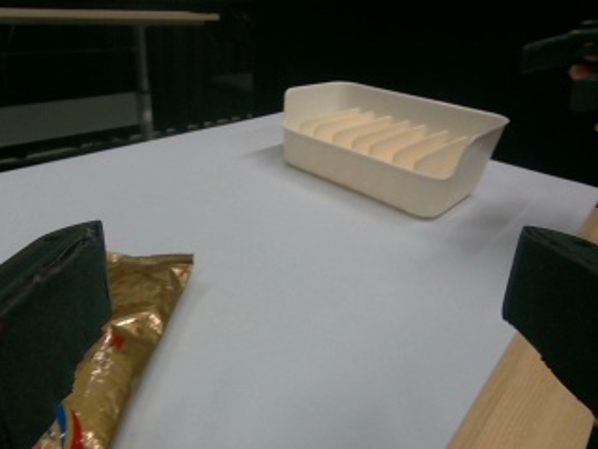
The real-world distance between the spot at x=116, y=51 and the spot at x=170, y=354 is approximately 191 centimeters.
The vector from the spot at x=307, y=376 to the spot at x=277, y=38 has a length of 146 centimeters.
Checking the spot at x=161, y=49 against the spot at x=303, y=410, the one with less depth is the spot at x=303, y=410.
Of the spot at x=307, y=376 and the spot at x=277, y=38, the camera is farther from the spot at x=277, y=38.
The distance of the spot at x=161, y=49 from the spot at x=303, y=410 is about 240 centimeters.
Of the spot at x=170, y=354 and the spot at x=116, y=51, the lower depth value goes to the spot at x=170, y=354.
